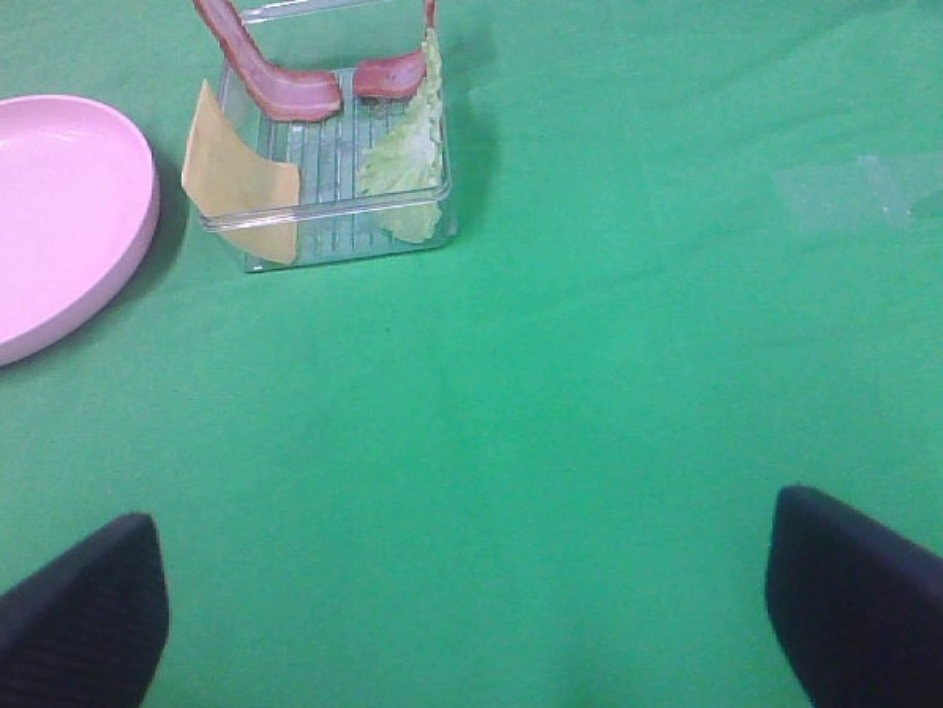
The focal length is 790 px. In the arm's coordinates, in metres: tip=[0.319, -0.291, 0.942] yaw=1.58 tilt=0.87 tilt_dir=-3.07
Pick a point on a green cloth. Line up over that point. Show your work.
Green cloth: at (457, 482)
Where the gripper would land: (473, 698)
Gap right in the picture ≈ -0.006 m
Gap up in the picture ≈ 0.089 m
Picture right, in the arm's axes = (cos(yaw), sin(yaw)) = (cos(1.58), sin(1.58)) = (-0.009, 1.000)
Picture up, in the arm's axes = (-sin(yaw), cos(yaw)) = (-1.000, -0.009)
Move = gap right · picture right + gap up · picture up = -0.006 · (-0.009, 1.000) + 0.089 · (-1.000, -0.009) = (-0.089, -0.007) m
Goal = tip + move = (0.319, -0.291) + (-0.089, -0.007) = (0.230, -0.298) m
Distance to move = √((-0.089)² + (-0.007)²) = 0.089 m
Already lined up (within 0.02 m)? 0.089 ≥ 0.02, so no
